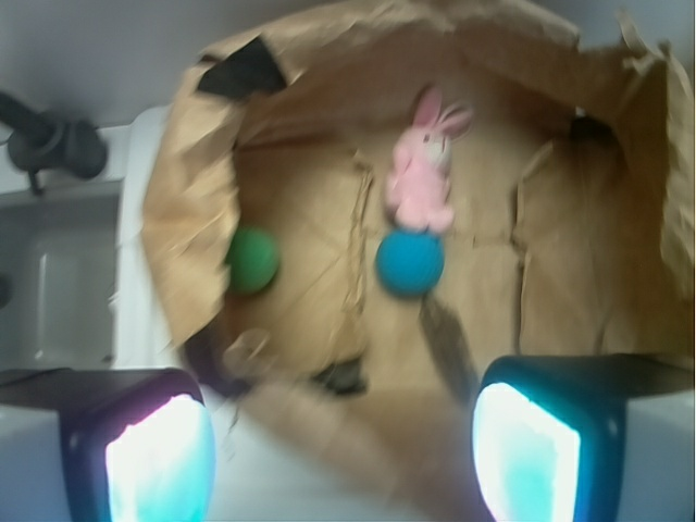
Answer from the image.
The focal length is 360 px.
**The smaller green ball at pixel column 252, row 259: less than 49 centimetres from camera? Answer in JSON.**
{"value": true}

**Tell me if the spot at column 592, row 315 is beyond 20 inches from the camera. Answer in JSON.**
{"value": false}

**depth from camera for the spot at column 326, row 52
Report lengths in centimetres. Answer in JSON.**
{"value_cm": 15.7}

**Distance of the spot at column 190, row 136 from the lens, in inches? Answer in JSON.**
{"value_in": 5.4}

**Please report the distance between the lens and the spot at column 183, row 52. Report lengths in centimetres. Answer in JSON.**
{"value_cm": 21.9}

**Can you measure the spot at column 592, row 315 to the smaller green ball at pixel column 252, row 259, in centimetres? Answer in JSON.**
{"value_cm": 21.7}

